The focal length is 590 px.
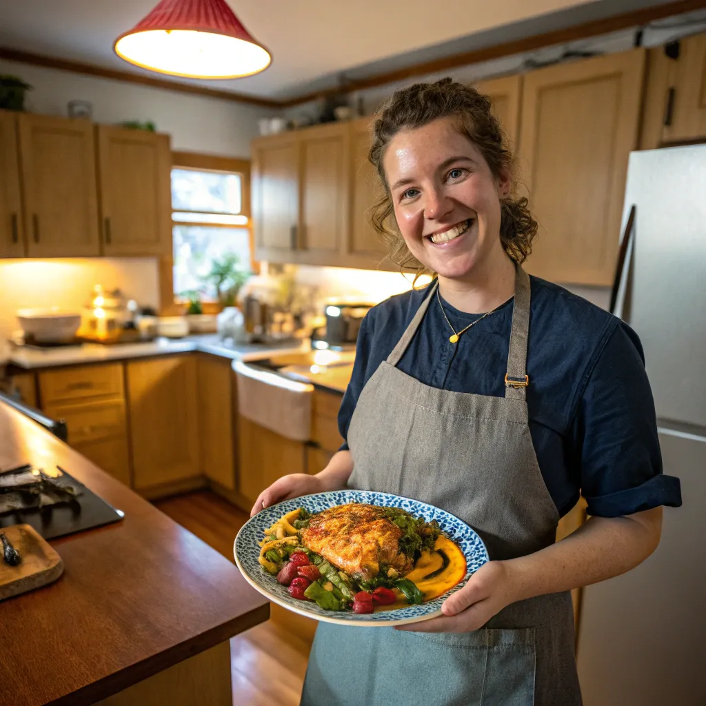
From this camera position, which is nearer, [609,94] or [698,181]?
[698,181]

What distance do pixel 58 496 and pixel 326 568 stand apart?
2.52 ft

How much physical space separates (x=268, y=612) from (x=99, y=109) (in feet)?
11.6

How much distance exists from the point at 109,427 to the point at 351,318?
150 cm

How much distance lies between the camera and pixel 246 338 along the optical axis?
3.71 metres

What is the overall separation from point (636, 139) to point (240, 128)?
293 cm

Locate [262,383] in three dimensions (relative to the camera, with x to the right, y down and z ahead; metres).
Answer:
(-0.46, 0.15, 2.97)

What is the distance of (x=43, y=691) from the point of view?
2.58 ft

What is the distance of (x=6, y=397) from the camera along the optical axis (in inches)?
89.8

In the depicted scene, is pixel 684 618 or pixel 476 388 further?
pixel 684 618

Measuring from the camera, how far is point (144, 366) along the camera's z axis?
3.41m

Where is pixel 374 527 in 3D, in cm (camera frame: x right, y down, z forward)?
(3, 27, 93)

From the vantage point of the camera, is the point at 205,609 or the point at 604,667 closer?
the point at 205,609

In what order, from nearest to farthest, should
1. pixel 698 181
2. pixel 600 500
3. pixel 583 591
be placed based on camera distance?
pixel 600 500 → pixel 698 181 → pixel 583 591

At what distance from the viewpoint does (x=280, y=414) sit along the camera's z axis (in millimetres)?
2883

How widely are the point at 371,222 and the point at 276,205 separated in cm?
270

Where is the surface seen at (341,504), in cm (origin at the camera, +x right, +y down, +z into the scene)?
(-2, 28, 107)

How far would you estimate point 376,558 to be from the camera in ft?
2.93

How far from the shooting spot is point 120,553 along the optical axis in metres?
1.14

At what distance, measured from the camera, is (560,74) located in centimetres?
226

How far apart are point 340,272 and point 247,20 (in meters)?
1.61

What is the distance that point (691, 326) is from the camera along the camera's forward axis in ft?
5.49

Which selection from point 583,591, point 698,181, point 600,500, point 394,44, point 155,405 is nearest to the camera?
point 600,500
